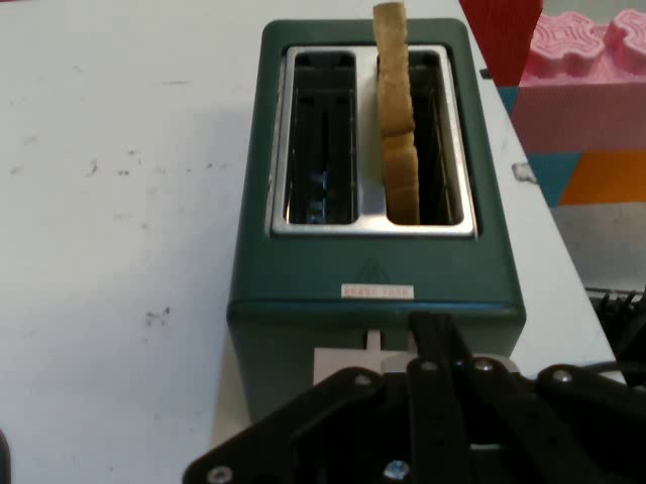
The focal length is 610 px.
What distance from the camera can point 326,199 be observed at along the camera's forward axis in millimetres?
409

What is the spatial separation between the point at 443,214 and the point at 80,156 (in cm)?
36.9

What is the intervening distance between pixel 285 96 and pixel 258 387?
0.526 feet

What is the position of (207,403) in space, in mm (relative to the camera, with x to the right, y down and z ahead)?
(-78, 109, 409)

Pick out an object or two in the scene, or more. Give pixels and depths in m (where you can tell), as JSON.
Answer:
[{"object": "toaster", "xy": [374, 251], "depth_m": 0.270}, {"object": "pale lever", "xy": [348, 360]}, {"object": "toast", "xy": [396, 121], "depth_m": 0.279}]

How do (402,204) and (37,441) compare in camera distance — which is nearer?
(402,204)

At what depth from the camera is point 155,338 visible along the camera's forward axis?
43.9cm

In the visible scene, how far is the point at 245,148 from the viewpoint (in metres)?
0.554

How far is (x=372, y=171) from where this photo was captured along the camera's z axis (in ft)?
0.990

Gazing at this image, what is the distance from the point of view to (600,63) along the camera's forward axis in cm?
100.1

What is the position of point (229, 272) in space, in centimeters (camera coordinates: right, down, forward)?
(-7.3, 2.5, 47.2)

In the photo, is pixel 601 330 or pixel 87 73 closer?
pixel 601 330

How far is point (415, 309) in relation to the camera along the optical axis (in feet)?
0.832

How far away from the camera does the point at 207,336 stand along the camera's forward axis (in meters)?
0.439

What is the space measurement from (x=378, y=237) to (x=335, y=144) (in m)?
0.156

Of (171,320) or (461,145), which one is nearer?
(461,145)

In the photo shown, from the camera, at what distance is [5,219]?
50.9 cm

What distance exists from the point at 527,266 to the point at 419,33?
0.658 feet
